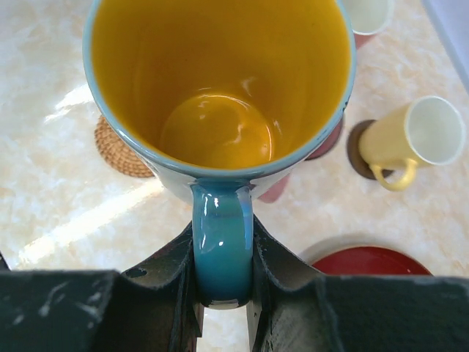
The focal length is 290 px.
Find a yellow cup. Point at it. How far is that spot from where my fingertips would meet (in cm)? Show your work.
Where the fingertips would meet: pixel (227, 217), depth ≈ 14.9 cm
Yellow cup: pixel (422, 135), depth ≈ 36.9 cm
Ahead = object depth − fingertip depth = 36.9 − 14.9 = 22.0 cm
Right of the fingertips ≈ 24.8 cm
Down from the fingertips ≈ -7.6 cm
Total distance = √(ahead² + right² + down²) = √(22.0² + 24.8² + (-7.6)²) = 34.0 cm
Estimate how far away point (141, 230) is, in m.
0.351
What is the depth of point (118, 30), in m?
0.100
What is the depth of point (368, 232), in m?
0.413
